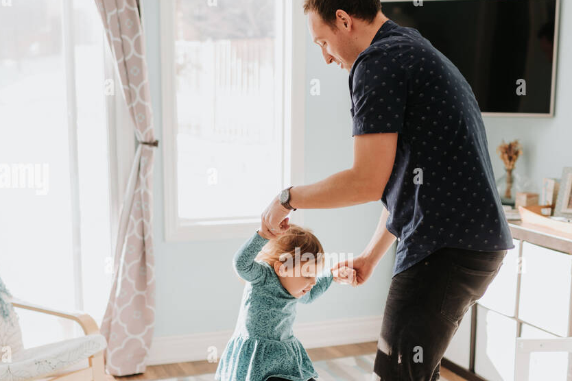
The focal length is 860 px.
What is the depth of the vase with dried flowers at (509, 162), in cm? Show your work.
Endpoints: (502, 142), (511, 199)
Actual size ≈ 27.6 cm
Apparent size = √((511 - 502)² + (199 - 142)²) = 58 px
Depth = focal length · actual size / apparent size = 860 · 27.6 / 58 = 409.2 cm
